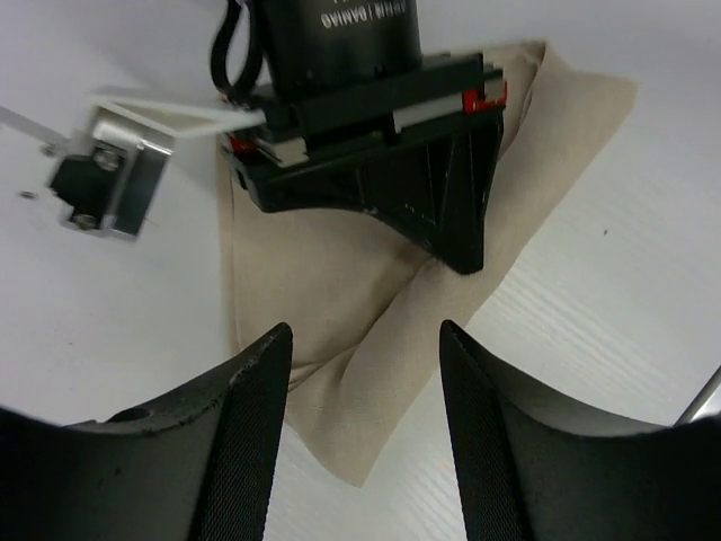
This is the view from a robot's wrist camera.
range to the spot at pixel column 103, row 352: 0.257 m
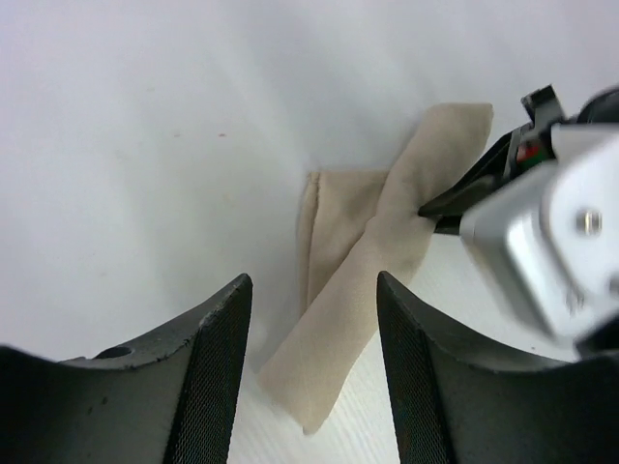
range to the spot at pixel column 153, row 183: 0.237 m
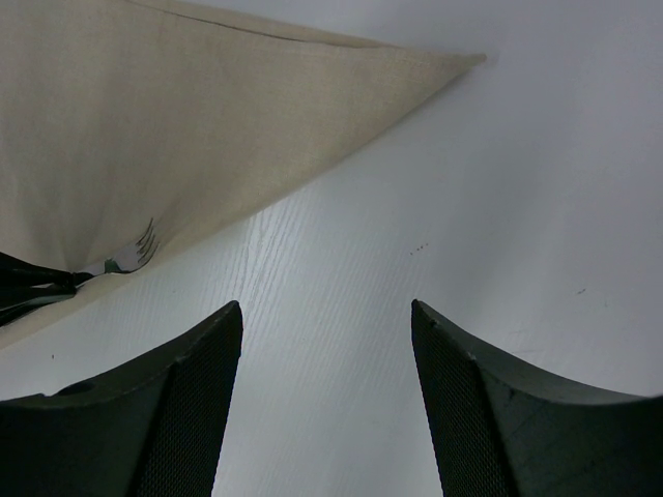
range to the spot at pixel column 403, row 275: 0.290 m
